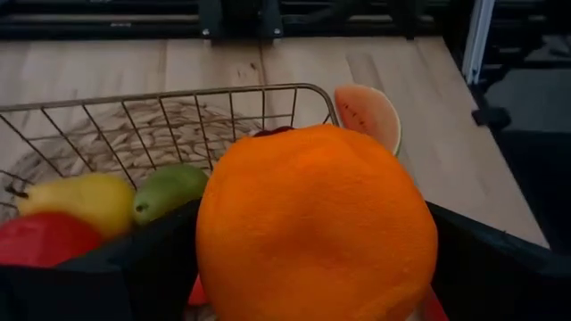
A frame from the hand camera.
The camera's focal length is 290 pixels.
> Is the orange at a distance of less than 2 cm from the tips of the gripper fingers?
no
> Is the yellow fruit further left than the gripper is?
yes
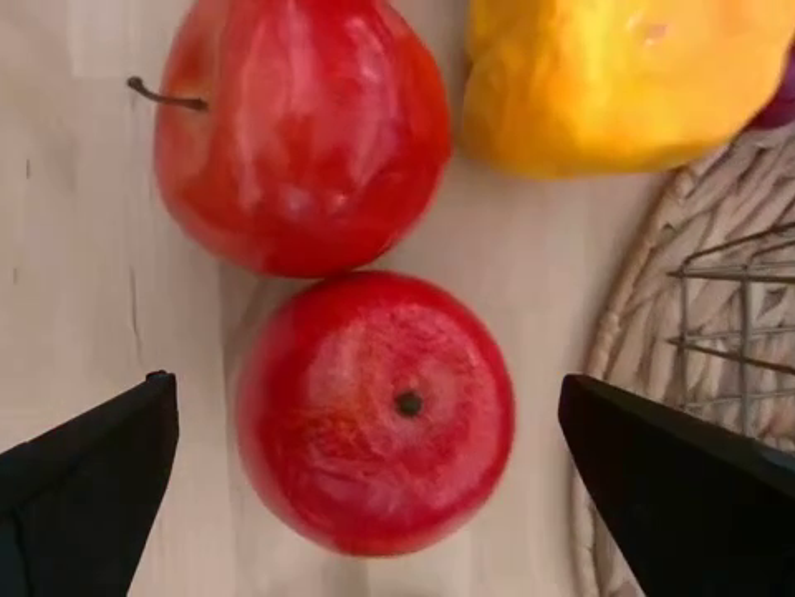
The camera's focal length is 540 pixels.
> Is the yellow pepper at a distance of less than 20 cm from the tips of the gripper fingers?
yes
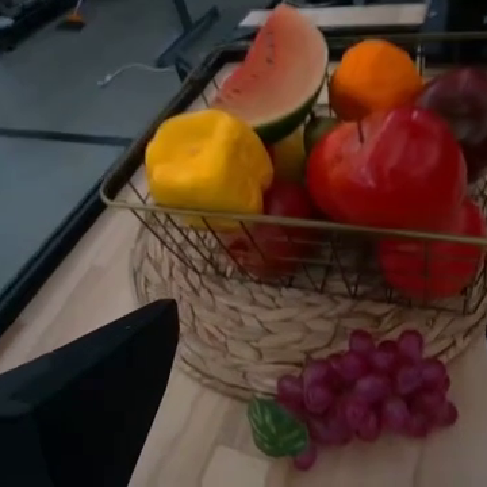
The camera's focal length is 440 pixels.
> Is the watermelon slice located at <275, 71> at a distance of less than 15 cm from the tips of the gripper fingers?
no
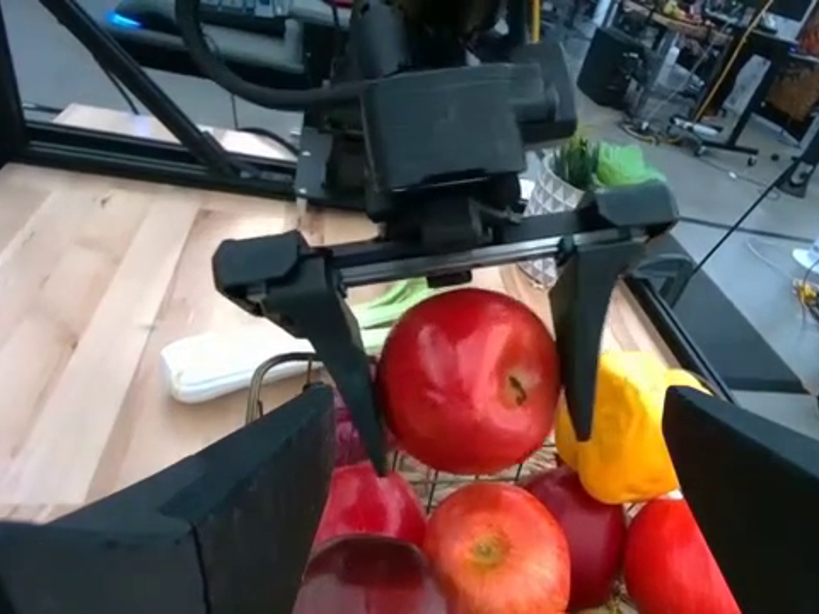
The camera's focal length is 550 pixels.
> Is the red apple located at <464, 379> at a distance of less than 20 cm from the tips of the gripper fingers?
yes
